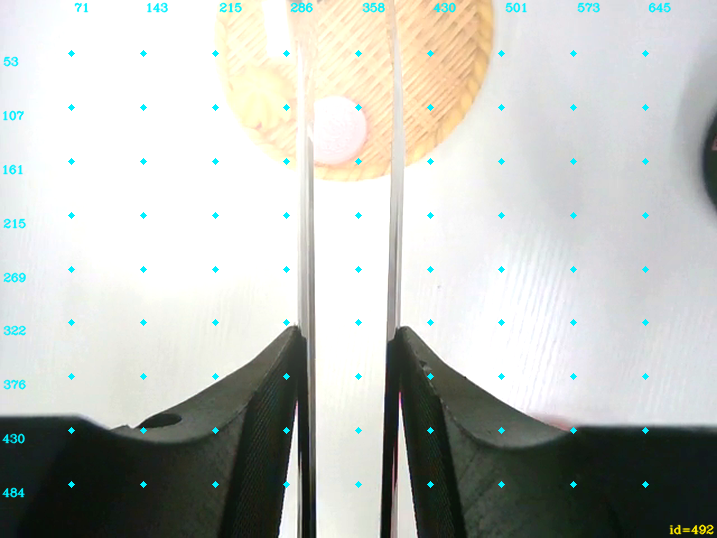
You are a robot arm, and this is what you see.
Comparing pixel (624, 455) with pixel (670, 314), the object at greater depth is pixel (670, 314).
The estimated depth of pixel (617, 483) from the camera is 3.1 centimeters.
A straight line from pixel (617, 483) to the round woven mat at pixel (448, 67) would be 28.1 centimeters long.
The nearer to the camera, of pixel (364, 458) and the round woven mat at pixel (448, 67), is the round woven mat at pixel (448, 67).
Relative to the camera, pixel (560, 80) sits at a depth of 27.6 centimeters.
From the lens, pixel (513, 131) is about 28.3 centimeters away.
